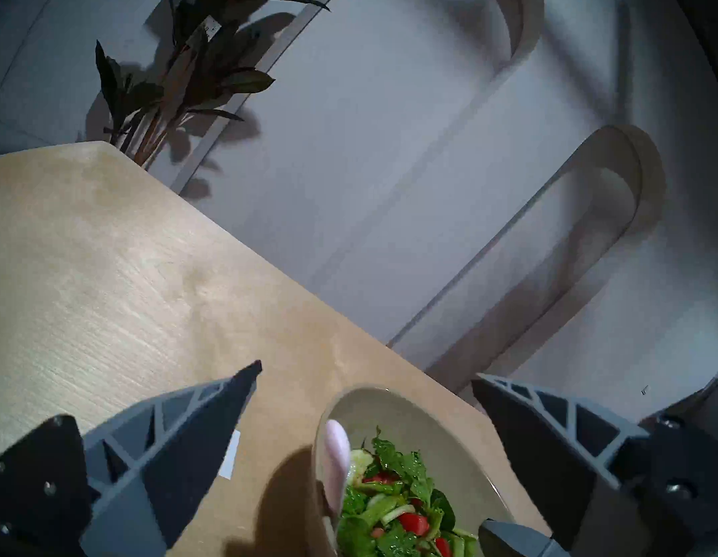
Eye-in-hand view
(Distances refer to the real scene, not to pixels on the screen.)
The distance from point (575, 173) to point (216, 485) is 231 cm.
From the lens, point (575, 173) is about 183 cm away.
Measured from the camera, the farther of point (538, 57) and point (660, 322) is point (660, 322).
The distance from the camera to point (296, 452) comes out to 28 cm.
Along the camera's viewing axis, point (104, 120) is 133 cm out.
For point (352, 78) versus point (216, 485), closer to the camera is point (216, 485).
